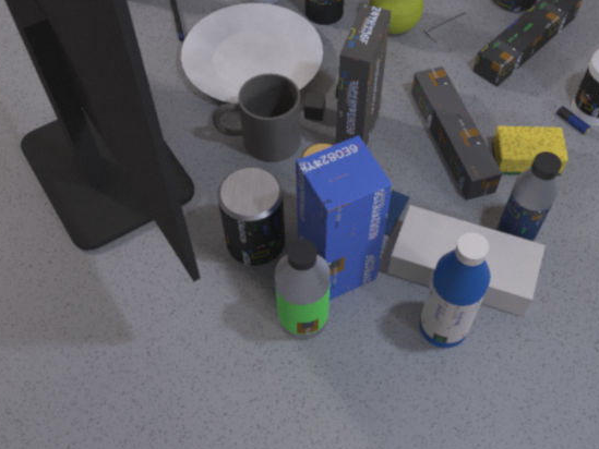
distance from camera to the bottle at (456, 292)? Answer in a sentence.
The depth of the bottle at (456, 292) is 28.6 inches.
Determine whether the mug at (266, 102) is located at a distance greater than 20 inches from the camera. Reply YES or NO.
YES.
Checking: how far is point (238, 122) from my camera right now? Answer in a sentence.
The camera is separated from point (238, 122) by 40.2 inches.
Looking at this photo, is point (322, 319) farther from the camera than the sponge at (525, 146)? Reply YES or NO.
NO.
